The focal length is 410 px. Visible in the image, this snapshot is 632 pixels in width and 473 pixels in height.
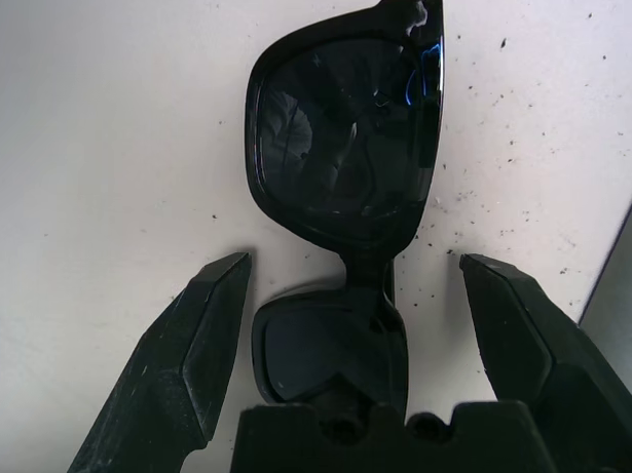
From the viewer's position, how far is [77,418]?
14.6 centimetres

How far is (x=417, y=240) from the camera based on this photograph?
5.22 inches

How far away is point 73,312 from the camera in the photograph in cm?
13.0

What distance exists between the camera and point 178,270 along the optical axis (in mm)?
128

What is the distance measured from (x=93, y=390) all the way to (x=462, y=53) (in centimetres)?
16.3

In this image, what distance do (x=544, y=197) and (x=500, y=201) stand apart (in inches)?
0.58

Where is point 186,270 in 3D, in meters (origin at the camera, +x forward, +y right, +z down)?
(0.129, -0.041, 0.011)

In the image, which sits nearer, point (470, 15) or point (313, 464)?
point (313, 464)

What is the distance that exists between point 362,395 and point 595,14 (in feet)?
0.43

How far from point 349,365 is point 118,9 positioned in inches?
4.68

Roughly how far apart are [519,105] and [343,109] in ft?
0.19

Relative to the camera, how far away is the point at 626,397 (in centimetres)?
6.9

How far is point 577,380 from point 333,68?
0.09m

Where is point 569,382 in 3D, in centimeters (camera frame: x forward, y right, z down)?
(7.6, 4.8, 2.7)

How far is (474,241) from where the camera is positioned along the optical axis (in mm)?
135

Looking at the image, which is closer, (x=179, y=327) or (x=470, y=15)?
(x=179, y=327)

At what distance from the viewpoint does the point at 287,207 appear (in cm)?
11.1

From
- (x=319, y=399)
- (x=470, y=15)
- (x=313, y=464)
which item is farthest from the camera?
(x=319, y=399)

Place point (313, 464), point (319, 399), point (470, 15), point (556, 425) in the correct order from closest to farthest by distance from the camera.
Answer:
point (313, 464), point (556, 425), point (470, 15), point (319, 399)

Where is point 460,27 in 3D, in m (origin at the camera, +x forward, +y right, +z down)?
(0.110, 0.040, -0.057)

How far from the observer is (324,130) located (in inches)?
4.09

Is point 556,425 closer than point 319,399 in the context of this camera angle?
Yes

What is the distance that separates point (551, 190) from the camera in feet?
0.43
